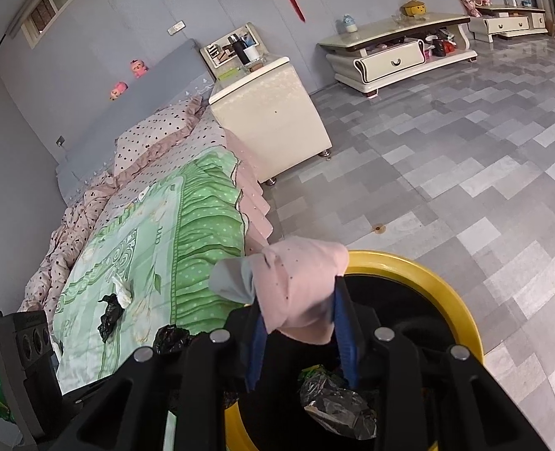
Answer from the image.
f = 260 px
The range from the camera to the surface at [132, 106] is 175.0 cm.
In this image, the depth of the surface at [300, 133] is roughly 127.3 cm.
The image puts the surface at [262, 115] at a depth of 118.2 cm.
The surface at [187, 236] lies at roughly 52.1 cm from the camera.
The surface at [402, 70] lies at roughly 150.6 cm from the camera.
The range from the camera to the surface at [305, 212] is 118.5 cm.
The image puts the surface at [244, 318] at a depth of 9.3 cm.
